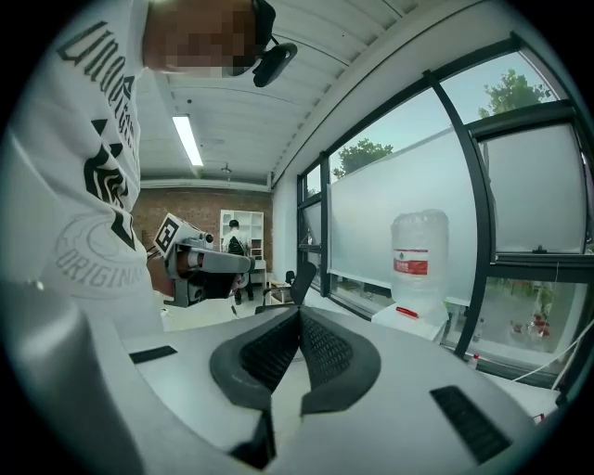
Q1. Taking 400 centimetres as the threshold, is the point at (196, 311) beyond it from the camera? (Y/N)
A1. N

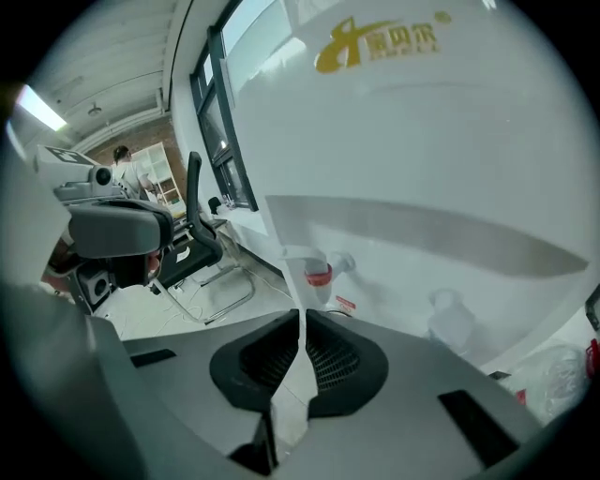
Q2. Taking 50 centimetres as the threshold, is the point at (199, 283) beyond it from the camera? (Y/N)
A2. Y

